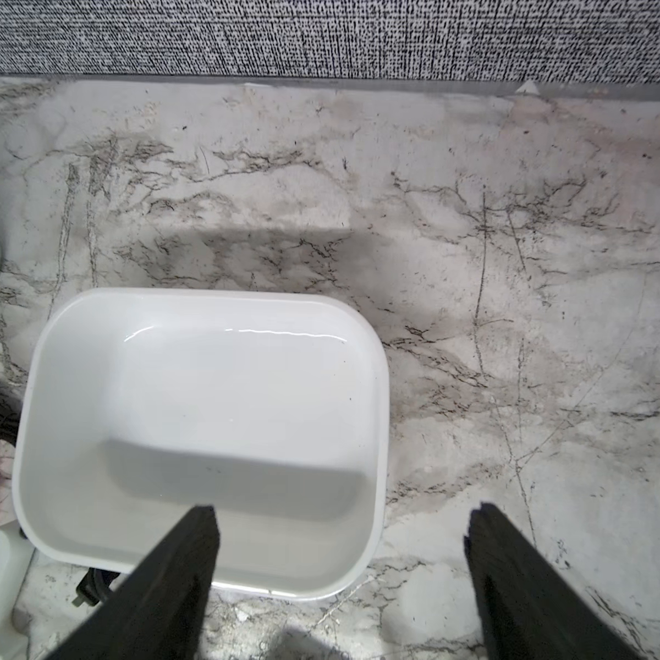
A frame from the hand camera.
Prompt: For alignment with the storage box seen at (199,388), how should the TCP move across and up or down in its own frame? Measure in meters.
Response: 0.118 meters to the left; 0.090 meters down.

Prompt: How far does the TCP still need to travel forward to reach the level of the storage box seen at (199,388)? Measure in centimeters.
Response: 18.0 centimeters.

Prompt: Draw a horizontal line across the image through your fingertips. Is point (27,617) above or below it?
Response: Below.

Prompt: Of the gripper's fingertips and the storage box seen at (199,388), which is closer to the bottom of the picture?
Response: The gripper's fingertips.

